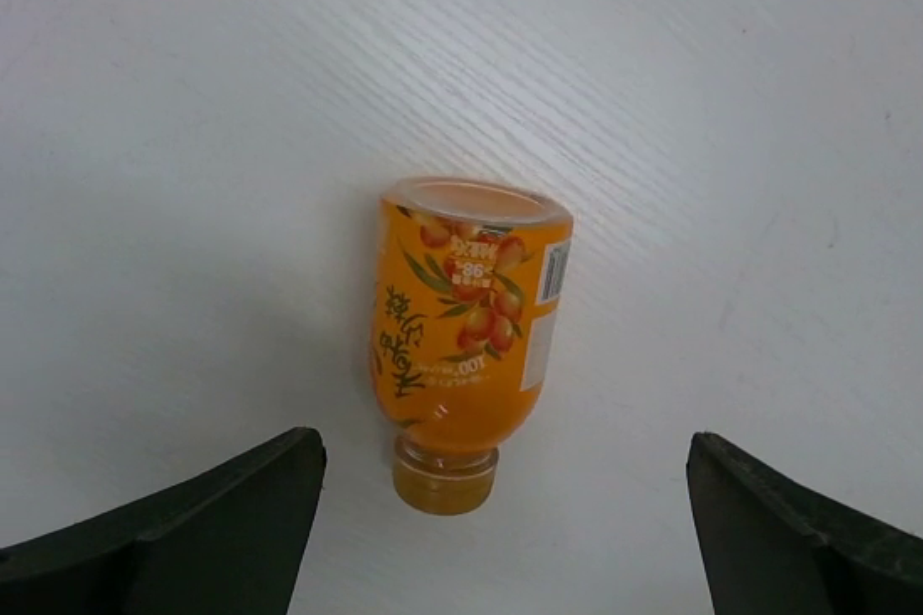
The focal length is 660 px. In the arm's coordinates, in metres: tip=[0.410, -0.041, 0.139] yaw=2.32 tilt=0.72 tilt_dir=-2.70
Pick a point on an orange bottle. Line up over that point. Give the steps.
Orange bottle: pixel (473, 259)
Where the gripper would land: (456, 383)
Error right in the image ~ 0.004 m
Error up in the image ~ 0.039 m
Image right, in the arm's axes = (cos(yaw), sin(yaw)) = (cos(2.32), sin(2.32)) = (-0.681, 0.732)
Image up, in the arm's axes = (-sin(yaw), cos(yaw)) = (-0.732, -0.681)
Move = error right * image right + error up * image up = 0.004 * (-0.681, 0.732) + 0.039 * (-0.732, -0.681) = (-0.031, -0.024) m
Target = tip + move = (0.410, -0.041) + (-0.031, -0.024) = (0.379, -0.065) m
Distance to move = sqrt((-0.031)**2 + (-0.024)**2) = 0.039 m
Lined up before moving (within 0.02 m)? 0.039 >= 0.02, so no
